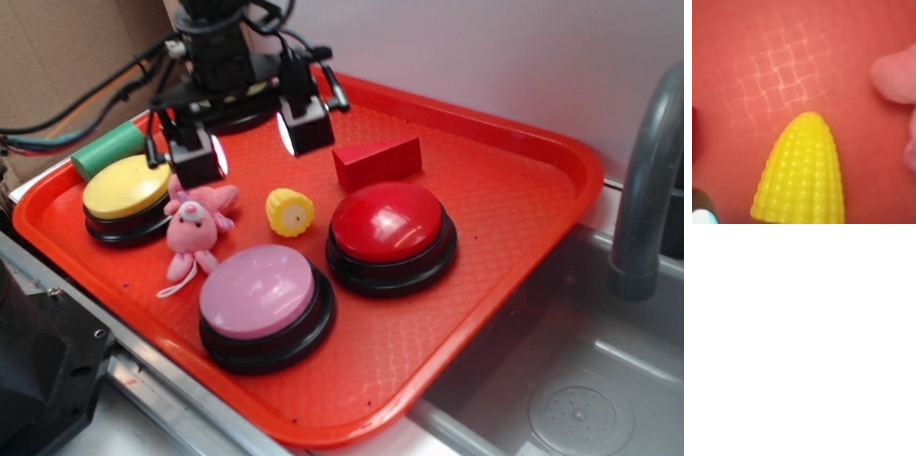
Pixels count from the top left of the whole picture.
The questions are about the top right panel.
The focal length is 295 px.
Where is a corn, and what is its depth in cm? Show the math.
Pixel: (800, 171)
Edges: (764, 168), (840, 172)
Size in the image = sqrt((840 - 764)**2 + (172 - 168)**2) = 76 px
Physical size ~ 2.9 cm
Distance = focal length * physical size / size in the image = 295 * 2.9 / 76 = 11.3 cm
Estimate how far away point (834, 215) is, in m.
0.102
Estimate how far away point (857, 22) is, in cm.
13.6
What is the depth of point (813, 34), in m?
0.136
